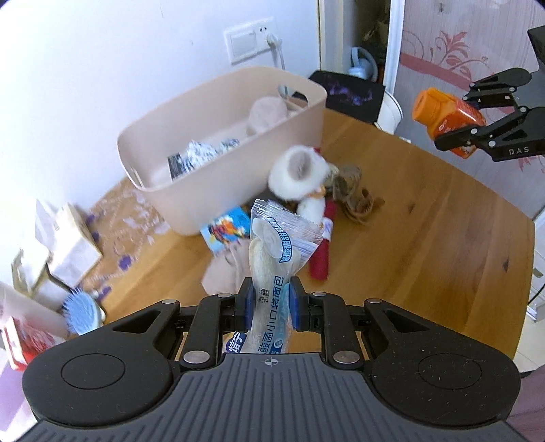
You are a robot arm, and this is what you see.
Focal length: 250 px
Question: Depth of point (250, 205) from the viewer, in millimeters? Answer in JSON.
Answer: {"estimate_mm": 346}

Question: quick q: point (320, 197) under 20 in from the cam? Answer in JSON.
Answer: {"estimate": true}

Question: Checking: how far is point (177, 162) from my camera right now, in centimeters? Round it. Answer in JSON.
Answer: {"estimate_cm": 41}

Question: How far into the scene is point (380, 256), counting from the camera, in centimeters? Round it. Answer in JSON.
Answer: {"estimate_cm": 31}

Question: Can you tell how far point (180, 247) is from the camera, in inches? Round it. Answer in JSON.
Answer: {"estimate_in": 14}

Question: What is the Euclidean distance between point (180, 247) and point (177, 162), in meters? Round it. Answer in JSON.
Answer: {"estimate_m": 0.16}

